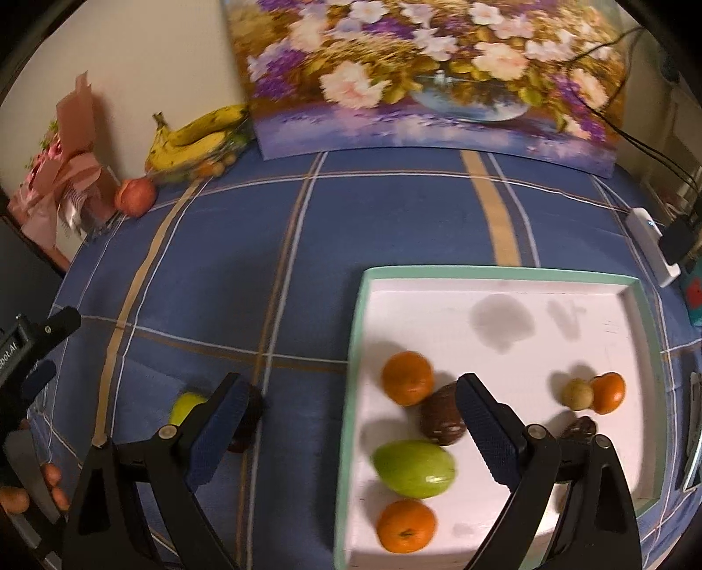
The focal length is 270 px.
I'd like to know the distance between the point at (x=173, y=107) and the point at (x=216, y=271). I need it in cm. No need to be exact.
Straight-line distance, the point at (x=173, y=107) to the point at (x=216, y=271): 39 cm.
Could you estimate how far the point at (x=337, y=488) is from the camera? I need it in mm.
From the viewpoint of this photo, the point at (x=337, y=488) is 154 mm away.
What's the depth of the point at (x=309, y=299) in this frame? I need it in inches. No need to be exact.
The point at (x=309, y=299) sits 9 in from the camera.
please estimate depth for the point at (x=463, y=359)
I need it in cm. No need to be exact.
The point at (x=463, y=359) is at a depth of 18 cm.
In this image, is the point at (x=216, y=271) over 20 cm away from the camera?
yes
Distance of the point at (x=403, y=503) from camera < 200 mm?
yes
